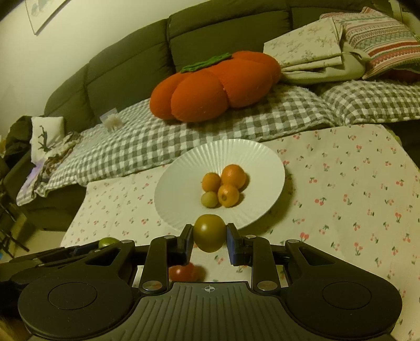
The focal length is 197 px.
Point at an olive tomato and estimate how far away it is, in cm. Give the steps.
Location: (210, 232)
Edges: (209, 214), (210, 252)
Apparent span = sqrt((210 - 209)^2 + (252 - 214)^2) = 38 px
Physical span: about 2.7 cm
Distance from the camera = focal length * physical span / apparent span = 197 * 2.7 / 38 = 14.0 cm
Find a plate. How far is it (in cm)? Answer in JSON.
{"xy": [183, 168], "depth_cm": 37.2}
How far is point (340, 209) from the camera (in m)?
0.23
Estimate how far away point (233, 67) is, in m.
0.38
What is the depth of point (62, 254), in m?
0.17
